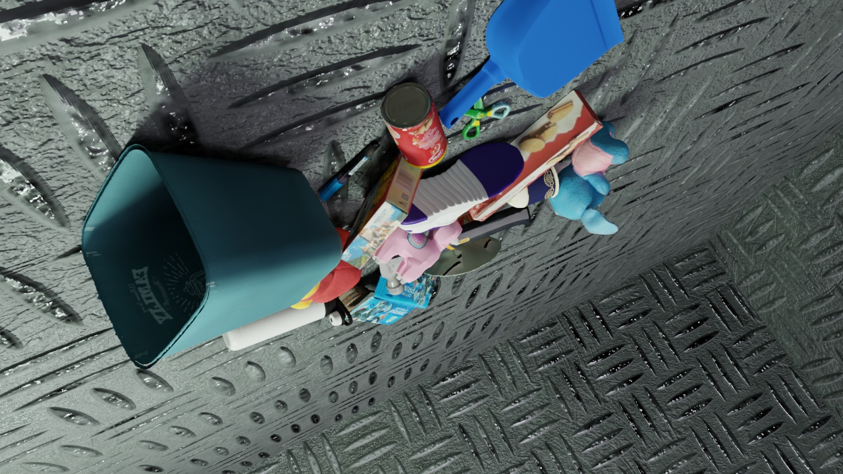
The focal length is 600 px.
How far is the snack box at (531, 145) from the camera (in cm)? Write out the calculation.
Endpoints: (469, 211), (593, 110)
Real span ≈ 27.8 cm
Apparent span = √((593 − 469)² + (211 − 110)²) = 160 px
Depth = focal length × real span ÷ apparent span = 600 × 27.8 ÷ 160 = 104.2 cm
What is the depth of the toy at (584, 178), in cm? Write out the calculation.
Endpoints: (606, 121), (590, 233)
Real span ≈ 21.2 cm
Apparent span = √((606 − 590)² + (233 − 121)²) = 113 px
Depth = focal length × real span ÷ apparent span = 600 × 21.2 ÷ 113 = 112.6 cm
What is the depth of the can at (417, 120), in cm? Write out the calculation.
Endpoints: (396, 84), (430, 167)
Real span ≈ 11.7 cm
Apparent span = √((430 − 396)² + (167 − 84)²) = 90 px
Depth = focal length × real span ÷ apparent span = 600 × 11.7 ÷ 90 = 78.0 cm
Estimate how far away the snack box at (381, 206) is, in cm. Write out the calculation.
Endpoints: (415, 166), (345, 262)
Real span ≈ 17.4 cm
Apparent span = √((415 − 345)² + (262 − 166)²) = 119 px
Depth = focal length × real span ÷ apparent span = 600 × 17.4 ÷ 119 = 87.7 cm
